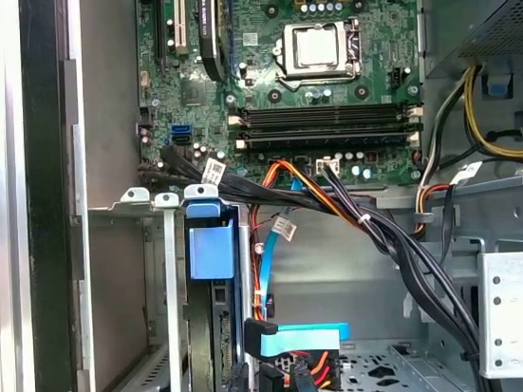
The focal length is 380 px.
Length of the processor socket?
[a] 0.07 m
[b] 0.16 m
[c] 0.03 m
[a]
From this photo, how wide is the processor socket?
[a] 0.03 m
[b] 0.05 m
[b]
distance from camera to the processor socket?
[a] 0.16 m
[b] 0.32 m
[b]
